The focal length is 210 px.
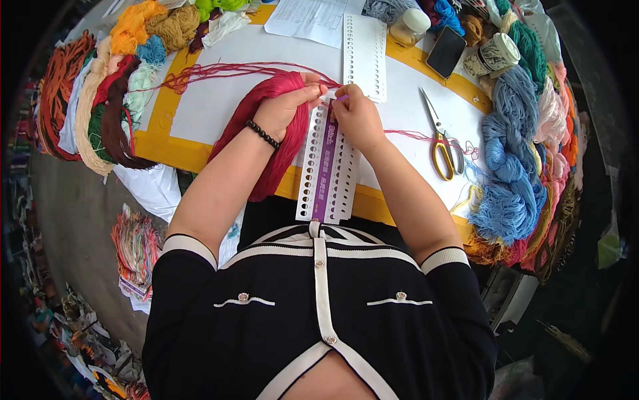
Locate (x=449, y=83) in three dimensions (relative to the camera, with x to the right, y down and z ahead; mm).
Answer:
(343, -303, 386)

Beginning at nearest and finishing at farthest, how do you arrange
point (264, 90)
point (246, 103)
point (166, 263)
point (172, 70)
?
1. point (166, 263)
2. point (264, 90)
3. point (246, 103)
4. point (172, 70)

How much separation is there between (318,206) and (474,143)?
44.6 centimetres

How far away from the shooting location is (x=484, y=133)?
0.405 meters

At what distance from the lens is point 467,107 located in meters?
0.403

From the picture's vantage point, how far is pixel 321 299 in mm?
218

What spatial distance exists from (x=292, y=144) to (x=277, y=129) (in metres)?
0.044

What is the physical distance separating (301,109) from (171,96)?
0.346 metres

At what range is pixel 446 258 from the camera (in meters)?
0.255

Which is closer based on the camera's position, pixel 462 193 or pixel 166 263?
pixel 166 263

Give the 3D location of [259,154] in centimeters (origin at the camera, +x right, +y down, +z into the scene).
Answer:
(-8.7, -7.3, 30.4)

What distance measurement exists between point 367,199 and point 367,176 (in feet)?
0.153

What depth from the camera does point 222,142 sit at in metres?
0.351

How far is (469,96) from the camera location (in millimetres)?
395

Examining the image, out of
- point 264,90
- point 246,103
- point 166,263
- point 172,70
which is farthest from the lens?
point 172,70

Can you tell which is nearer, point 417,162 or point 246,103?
point 246,103

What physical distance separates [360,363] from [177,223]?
0.298m

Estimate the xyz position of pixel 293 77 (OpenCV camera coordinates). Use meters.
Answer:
(-0.037, -0.201, 0.291)

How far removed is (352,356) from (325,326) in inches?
1.78

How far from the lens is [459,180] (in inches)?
16.30

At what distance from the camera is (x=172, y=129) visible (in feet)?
1.212

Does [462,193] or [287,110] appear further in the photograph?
[462,193]

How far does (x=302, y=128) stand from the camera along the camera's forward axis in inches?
12.95
